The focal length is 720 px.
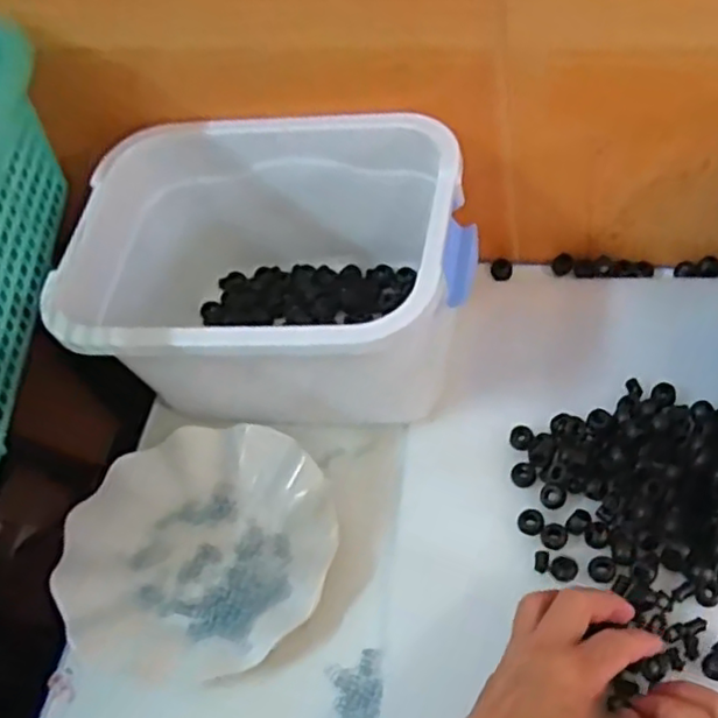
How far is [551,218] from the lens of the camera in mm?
591

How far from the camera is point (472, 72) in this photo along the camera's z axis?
526mm

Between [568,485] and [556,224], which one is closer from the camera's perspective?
[568,485]

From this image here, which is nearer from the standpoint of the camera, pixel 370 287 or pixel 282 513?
pixel 282 513

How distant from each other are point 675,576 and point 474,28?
14.25 inches

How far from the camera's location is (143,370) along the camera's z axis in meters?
0.533

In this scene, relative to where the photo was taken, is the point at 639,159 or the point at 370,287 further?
the point at 370,287

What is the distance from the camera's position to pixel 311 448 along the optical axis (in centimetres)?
55.0

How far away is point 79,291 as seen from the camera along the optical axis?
1.816 feet

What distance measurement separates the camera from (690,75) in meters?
0.471

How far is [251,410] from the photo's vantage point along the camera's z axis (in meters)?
0.572

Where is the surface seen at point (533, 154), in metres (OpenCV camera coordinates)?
(0.128, -0.138, 0.548)

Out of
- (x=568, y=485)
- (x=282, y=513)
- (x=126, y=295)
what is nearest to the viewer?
(x=568, y=485)

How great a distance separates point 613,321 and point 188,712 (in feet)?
1.357

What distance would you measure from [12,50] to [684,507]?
479mm

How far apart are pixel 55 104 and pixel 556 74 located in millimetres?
347

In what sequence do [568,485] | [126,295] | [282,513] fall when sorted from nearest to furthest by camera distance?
[568,485]
[282,513]
[126,295]

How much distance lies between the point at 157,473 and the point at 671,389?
0.371m

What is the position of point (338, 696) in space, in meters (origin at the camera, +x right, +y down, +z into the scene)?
(-0.015, 0.210, 0.427)

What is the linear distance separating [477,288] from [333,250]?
0.394 ft

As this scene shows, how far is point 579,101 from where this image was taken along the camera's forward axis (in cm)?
50.8

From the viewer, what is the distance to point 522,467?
480mm

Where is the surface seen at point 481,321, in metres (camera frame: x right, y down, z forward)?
(0.100, -0.025, 0.585)
